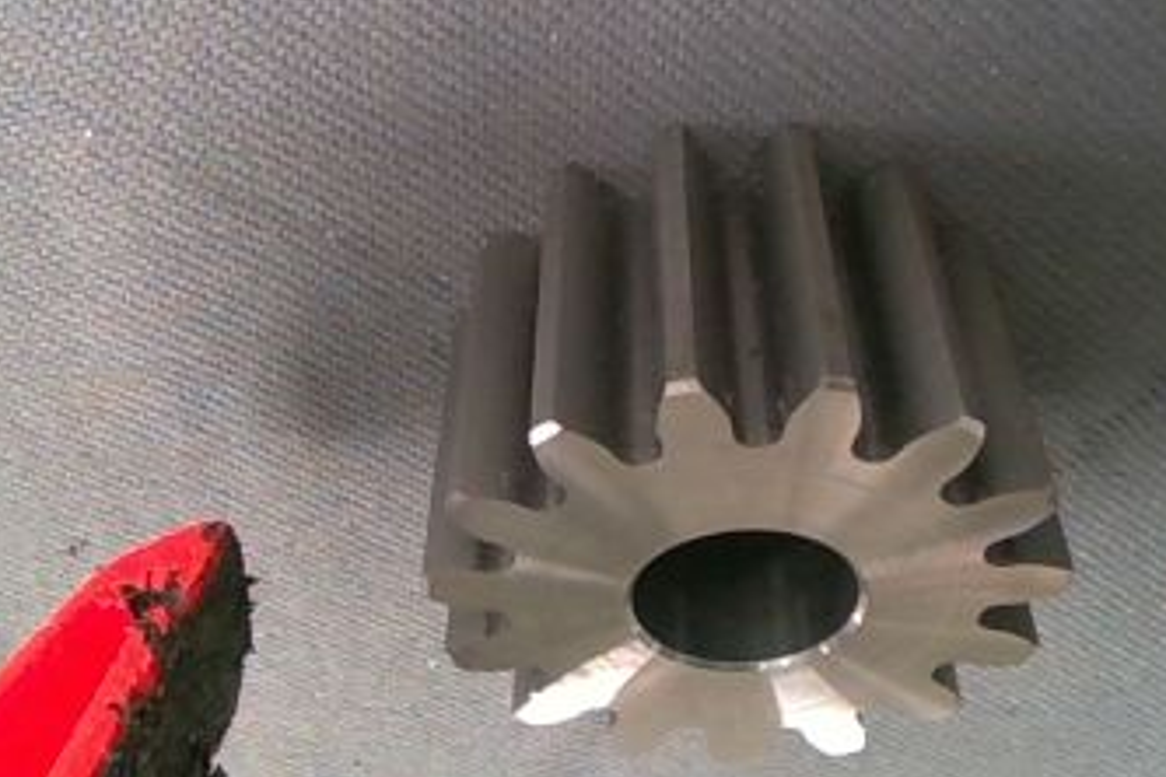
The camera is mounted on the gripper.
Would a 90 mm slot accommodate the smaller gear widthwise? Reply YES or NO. YES
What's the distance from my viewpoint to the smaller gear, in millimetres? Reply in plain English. The smaller gear lies at roughly 79 mm from the camera.
